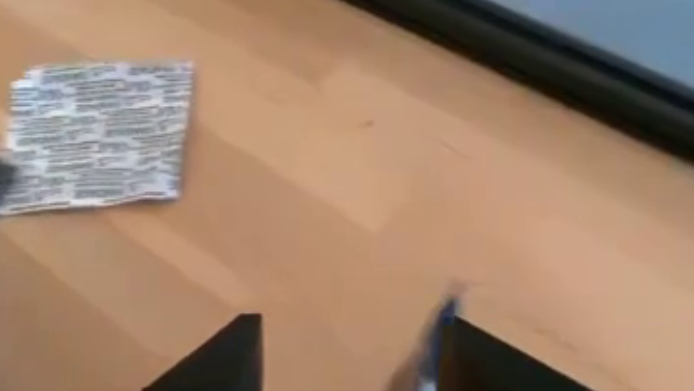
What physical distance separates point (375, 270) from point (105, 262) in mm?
113

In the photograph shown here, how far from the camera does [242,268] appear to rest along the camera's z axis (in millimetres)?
253

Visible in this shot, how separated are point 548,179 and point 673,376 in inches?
3.48

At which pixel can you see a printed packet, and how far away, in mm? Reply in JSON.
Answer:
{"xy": [95, 134], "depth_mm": 287}

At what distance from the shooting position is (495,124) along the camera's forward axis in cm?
28.4

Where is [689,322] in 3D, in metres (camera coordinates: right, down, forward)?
(0.125, 0.047, 0.237)

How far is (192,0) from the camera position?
32.9 cm

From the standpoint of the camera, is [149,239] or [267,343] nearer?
[267,343]

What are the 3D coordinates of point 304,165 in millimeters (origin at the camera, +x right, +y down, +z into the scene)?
(-19, -13, 277)

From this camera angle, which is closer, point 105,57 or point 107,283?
point 107,283

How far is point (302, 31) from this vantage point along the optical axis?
0.32 meters

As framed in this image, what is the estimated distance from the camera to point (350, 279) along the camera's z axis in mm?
249

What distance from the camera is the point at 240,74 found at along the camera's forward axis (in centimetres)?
30.4

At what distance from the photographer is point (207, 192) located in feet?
0.89

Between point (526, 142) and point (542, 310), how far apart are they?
76 mm

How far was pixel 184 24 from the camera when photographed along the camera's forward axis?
1.054 feet

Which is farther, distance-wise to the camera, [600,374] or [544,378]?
[600,374]

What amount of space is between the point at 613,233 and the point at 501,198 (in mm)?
45
